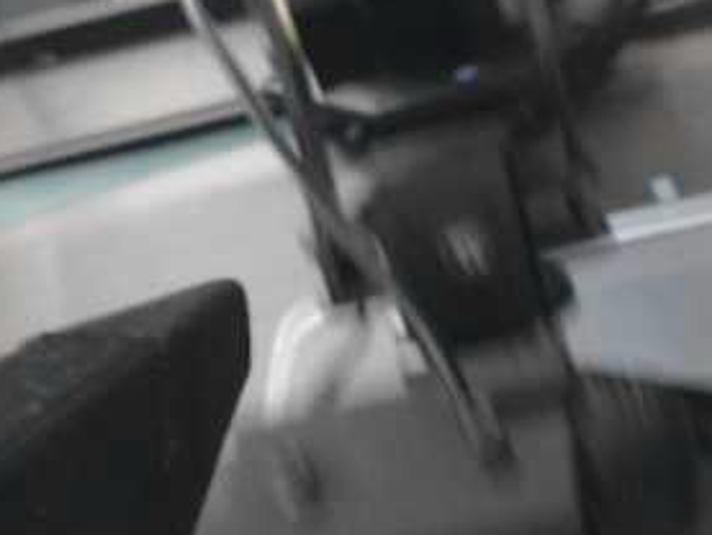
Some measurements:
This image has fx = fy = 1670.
<question>Is the spot at pixel (x=641, y=520) more in the foreground than the spot at pixel (x=605, y=194)? Answer yes or no.</question>
<answer>yes</answer>
<question>What's the range from the camera to the spot at pixel (x=145, y=345), in inches?</question>
<answer>5.1 in</answer>
<question>Compared with the spot at pixel (x=119, y=394), is the spot at pixel (x=659, y=330) farther from the camera? Answer yes or no.</question>
<answer>yes</answer>
<question>For this image, is the spot at pixel (x=165, y=45) less than 14 in away from the camera? Answer yes or no.</question>
<answer>no</answer>
<question>Camera distance of the spot at pixel (x=19, y=42), in inches?</question>
<answer>34.0 in</answer>
<question>What distance separates the spot at pixel (x=659, y=330) from the spot at pixel (x=165, y=45), in inches?</question>
<answer>15.2 in</answer>
<question>Tell me the distance between the spot at pixel (x=19, y=42) and the spot at pixel (x=605, y=194). Give it in inches.</question>
<answer>14.0 in</answer>
